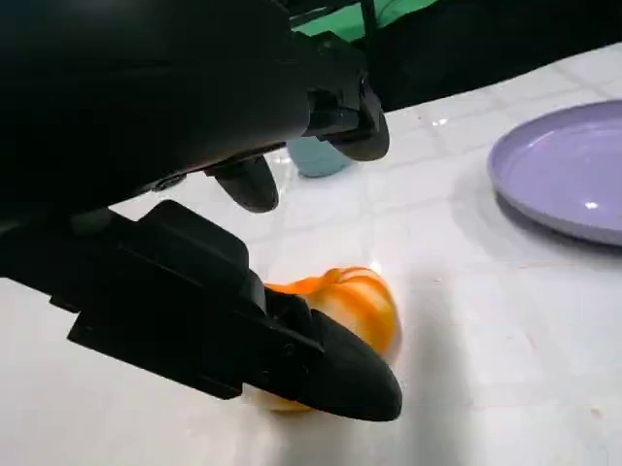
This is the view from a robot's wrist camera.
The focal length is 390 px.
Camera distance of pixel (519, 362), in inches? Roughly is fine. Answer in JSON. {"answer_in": 8}
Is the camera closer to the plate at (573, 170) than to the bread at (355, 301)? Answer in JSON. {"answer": false}
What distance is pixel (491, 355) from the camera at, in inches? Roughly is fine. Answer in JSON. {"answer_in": 8}
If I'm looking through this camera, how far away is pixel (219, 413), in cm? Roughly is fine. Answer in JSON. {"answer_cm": 23}
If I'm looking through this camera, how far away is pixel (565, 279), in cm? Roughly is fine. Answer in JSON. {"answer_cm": 23}
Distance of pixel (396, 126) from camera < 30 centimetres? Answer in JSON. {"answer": false}
